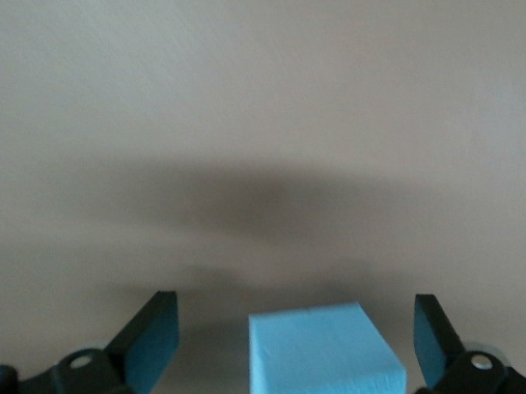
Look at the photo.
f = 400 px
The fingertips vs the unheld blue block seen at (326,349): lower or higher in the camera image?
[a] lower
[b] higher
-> b
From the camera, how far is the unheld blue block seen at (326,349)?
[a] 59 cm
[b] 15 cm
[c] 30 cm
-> b
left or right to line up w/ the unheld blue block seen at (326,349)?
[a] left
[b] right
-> b
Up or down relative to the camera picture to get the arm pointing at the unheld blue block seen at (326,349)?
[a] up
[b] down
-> b
